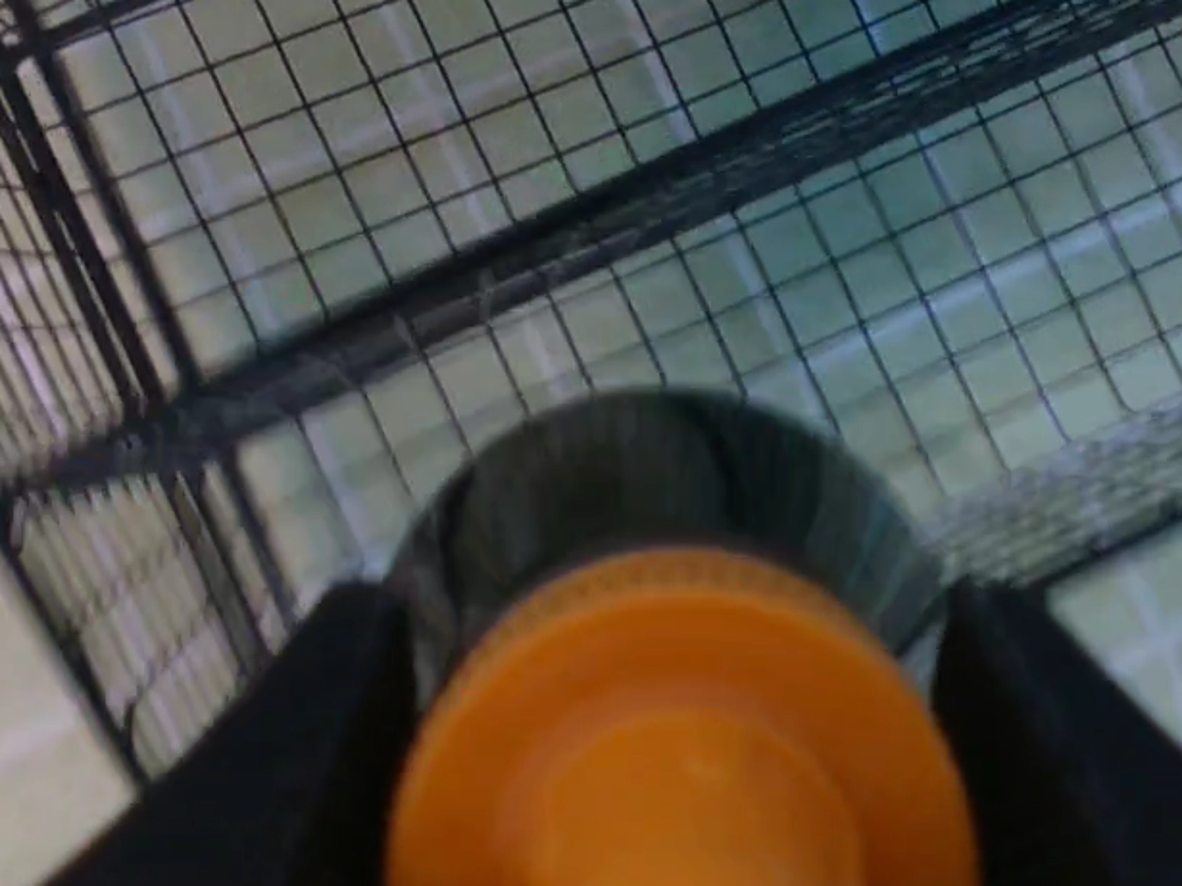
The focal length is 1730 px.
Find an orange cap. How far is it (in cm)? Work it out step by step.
Pixel: (683, 787)
Endpoints: (412, 753), (948, 753)
Span in pixels = 948 - 412 = 536 px
Real span: about 2.8 cm
Depth = focal length * real span / span in pixels = 1730 * 2.8 / 536 = 9.0 cm
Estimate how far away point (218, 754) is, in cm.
9.2
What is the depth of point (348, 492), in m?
0.349
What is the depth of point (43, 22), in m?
0.350
